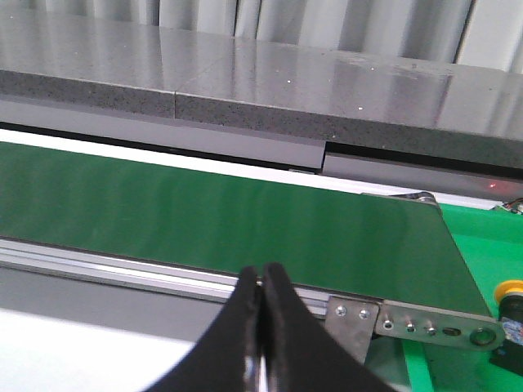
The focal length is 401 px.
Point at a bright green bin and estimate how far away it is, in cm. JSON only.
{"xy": [482, 270], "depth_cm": 42.7}
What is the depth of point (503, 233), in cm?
47.4
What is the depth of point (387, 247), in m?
0.33
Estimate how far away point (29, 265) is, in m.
0.31
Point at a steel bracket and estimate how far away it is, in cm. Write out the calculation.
Location: (425, 327)
Edge pixels: (377, 316), (504, 338)
Apparent size = √((504 − 377)² + (338 − 316)²) = 129 px
Real size ≈ 8.3 cm
Distance from the camera = focal length × real size ÷ apparent size = 401 × 8.3 ÷ 129 = 25.8 cm
